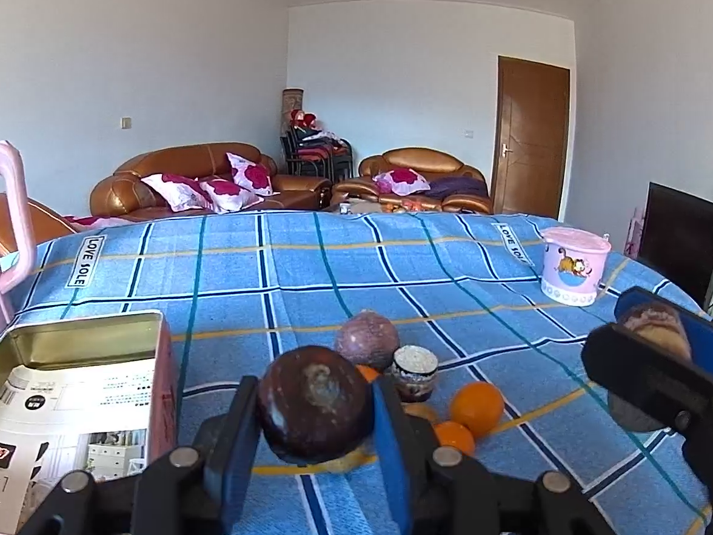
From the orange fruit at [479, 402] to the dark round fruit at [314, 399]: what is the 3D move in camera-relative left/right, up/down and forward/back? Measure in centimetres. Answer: 10 cm left; 4 cm up; 11 cm back
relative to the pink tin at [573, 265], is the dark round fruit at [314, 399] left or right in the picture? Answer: left
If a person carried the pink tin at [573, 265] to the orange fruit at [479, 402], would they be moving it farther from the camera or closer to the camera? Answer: closer
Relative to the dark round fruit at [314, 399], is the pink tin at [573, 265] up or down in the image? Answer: up
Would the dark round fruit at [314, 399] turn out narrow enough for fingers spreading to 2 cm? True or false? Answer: false
